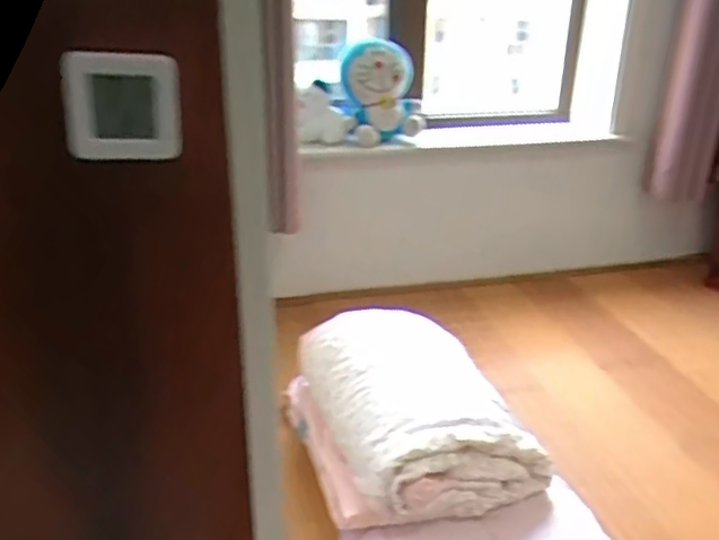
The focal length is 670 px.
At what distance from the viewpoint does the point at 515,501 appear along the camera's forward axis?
45.79 inches

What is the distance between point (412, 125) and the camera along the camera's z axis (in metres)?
2.65

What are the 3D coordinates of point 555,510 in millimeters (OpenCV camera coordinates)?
(352, 430, 1194)

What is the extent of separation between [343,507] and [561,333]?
1.11 metres

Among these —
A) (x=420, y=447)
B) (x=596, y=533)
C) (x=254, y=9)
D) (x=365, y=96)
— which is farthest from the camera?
(x=365, y=96)

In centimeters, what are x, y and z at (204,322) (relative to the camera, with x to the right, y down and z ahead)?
(-8.8, 3.0, 38.0)

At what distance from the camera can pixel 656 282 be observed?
2.32 m

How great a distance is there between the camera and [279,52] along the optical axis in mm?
2056

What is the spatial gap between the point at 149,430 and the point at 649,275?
7.537ft

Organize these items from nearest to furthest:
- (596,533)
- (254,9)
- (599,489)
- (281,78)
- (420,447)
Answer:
(420,447), (596,533), (599,489), (254,9), (281,78)

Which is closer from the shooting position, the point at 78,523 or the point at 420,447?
the point at 78,523

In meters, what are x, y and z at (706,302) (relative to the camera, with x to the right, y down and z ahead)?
(1.179, 0.110, 2.266)

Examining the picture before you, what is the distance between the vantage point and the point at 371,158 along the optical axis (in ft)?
7.71

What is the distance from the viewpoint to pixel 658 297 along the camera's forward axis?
2.23m

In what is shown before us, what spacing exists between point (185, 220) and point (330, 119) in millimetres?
2011

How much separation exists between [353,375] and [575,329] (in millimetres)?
1057

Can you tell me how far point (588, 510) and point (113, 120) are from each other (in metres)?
1.17

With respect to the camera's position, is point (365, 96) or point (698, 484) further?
point (365, 96)

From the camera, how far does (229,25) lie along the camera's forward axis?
185.3cm

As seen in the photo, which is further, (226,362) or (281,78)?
(281,78)

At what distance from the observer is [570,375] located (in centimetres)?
179.4

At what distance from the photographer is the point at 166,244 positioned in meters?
0.36

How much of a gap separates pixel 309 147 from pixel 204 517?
6.166 feet
